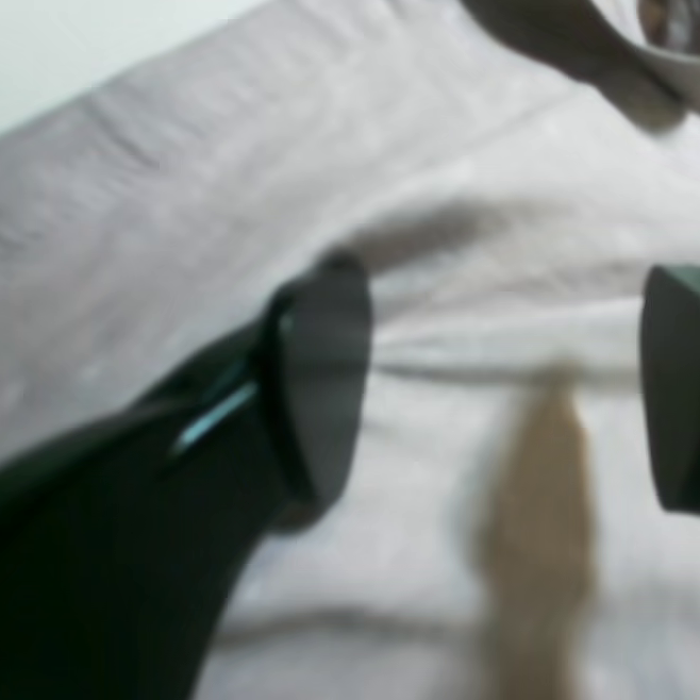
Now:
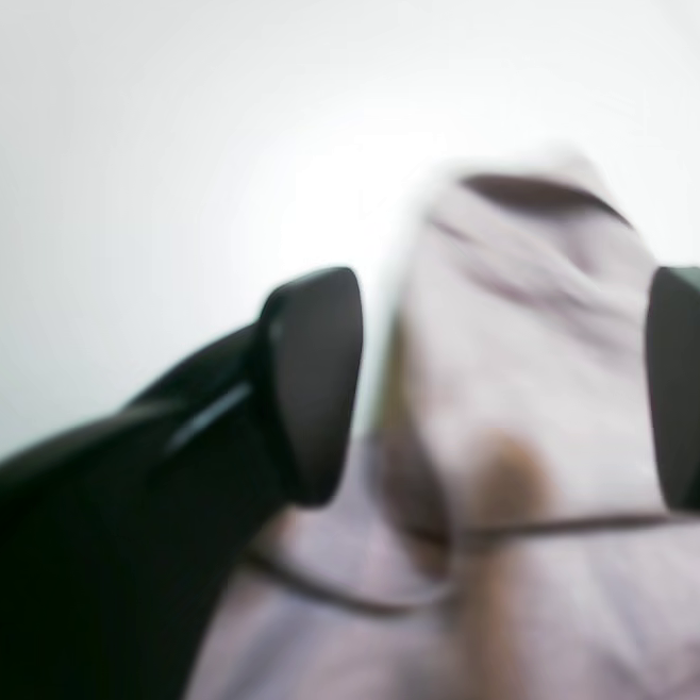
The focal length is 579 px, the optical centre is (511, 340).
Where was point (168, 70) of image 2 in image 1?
out of view
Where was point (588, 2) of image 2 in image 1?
out of view
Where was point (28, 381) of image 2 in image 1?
out of view
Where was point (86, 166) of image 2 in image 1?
out of view
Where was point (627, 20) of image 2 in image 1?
out of view
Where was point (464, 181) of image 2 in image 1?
out of view
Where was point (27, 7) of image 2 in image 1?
out of view
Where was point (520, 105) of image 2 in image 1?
out of view
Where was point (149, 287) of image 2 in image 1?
out of view
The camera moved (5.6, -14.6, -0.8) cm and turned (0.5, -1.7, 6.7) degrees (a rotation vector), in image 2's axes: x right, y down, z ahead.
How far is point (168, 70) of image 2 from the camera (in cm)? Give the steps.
Same point in image 1: out of view, so can't triangulate
Depth by eye ≈ 16.2 cm
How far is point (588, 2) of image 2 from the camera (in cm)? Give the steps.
Same point in image 1: out of view, so can't triangulate
Depth by eye ≈ 23.5 cm
